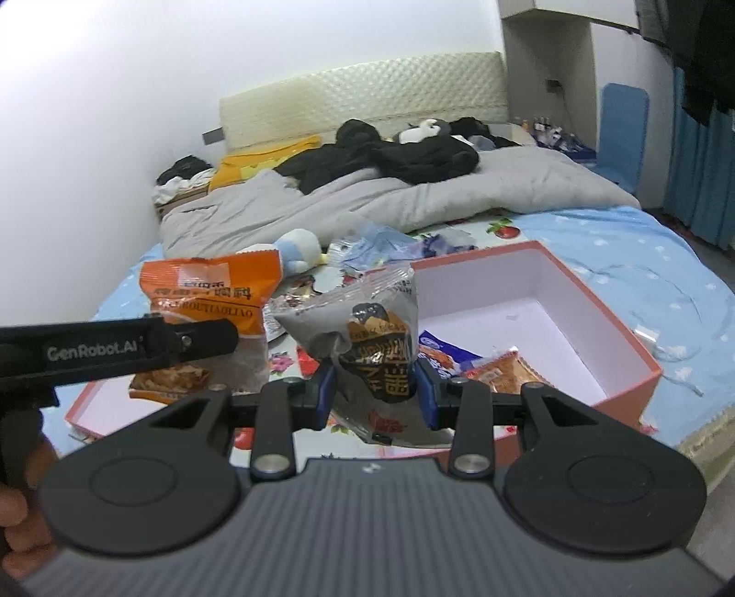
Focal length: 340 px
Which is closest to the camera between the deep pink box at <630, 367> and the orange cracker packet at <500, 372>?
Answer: deep pink box
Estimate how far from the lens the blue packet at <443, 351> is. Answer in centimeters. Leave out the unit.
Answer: 52.4
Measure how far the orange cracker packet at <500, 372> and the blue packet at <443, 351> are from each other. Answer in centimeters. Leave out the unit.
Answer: 10.6
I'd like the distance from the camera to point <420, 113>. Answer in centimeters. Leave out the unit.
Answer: 189.3
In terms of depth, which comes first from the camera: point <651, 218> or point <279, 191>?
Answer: point <651, 218>
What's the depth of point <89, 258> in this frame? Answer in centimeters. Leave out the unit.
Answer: 127.7
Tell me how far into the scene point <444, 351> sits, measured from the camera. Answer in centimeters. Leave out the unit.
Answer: 52.4
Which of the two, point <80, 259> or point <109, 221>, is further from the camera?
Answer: point <109, 221>
